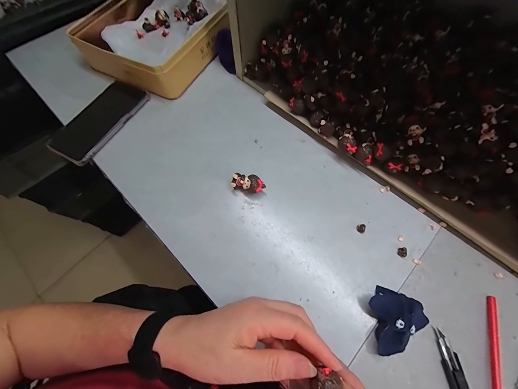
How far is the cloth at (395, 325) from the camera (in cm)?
24.2
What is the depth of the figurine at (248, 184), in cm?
30.5
